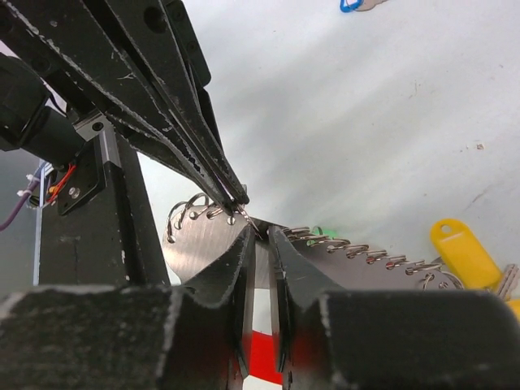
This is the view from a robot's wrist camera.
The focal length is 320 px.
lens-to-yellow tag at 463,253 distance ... 17.8 cm
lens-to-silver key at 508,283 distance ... 16.7 cm
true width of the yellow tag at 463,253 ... 2.2 cm
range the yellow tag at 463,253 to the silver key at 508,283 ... 2.5 cm
